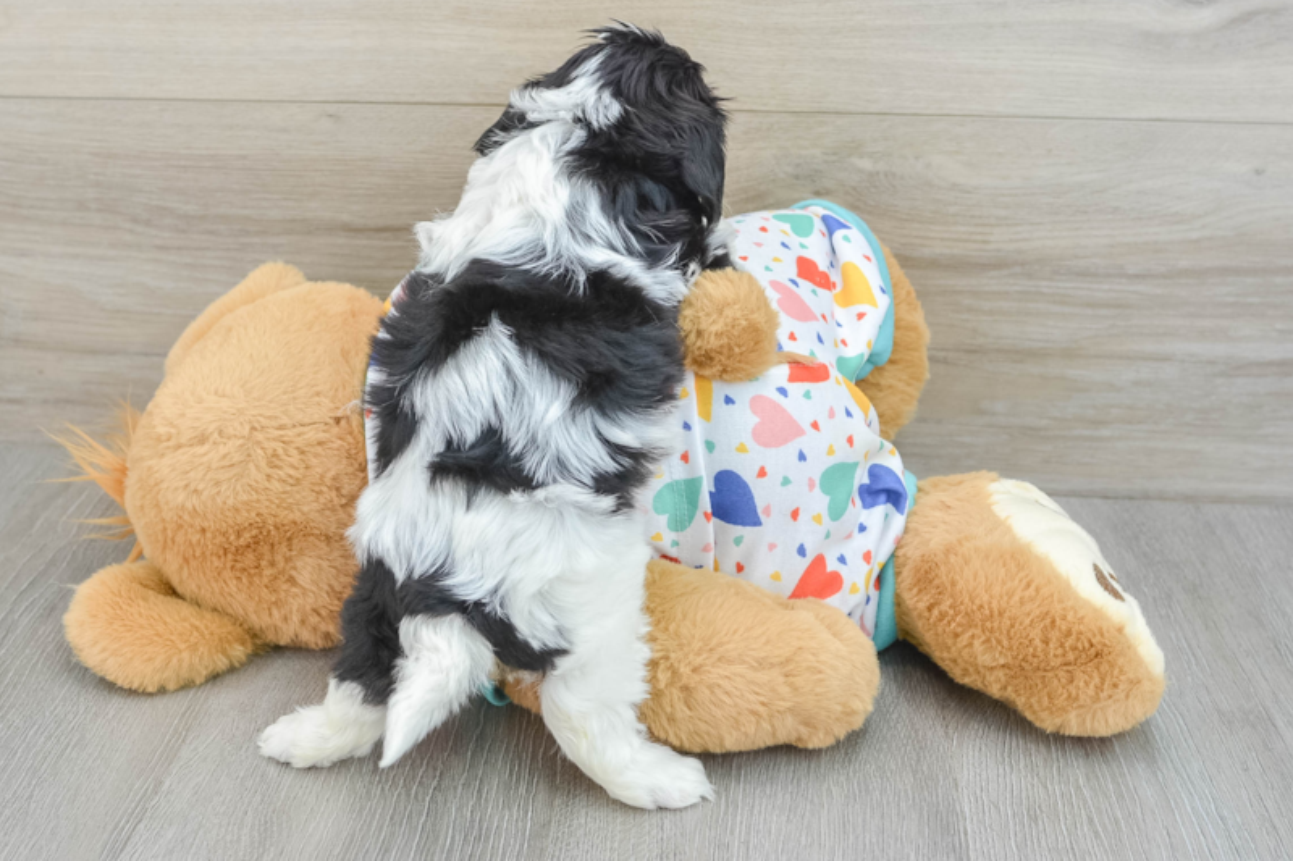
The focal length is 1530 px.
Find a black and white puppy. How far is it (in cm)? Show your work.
Location: (532, 425)
Opposite edges: (390, 761), (623, 31)
Span in pixels = sqrt((623 - 390)**2 + (761 - 31)**2) = 766 px
Actual span ~ 27.0 cm
Distance = focal length * actual span / span in pixels = 1530 * 27.0 / 766 = 53.9 cm
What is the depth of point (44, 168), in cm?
76.2
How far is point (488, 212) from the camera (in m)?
0.56
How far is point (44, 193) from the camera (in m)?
0.77
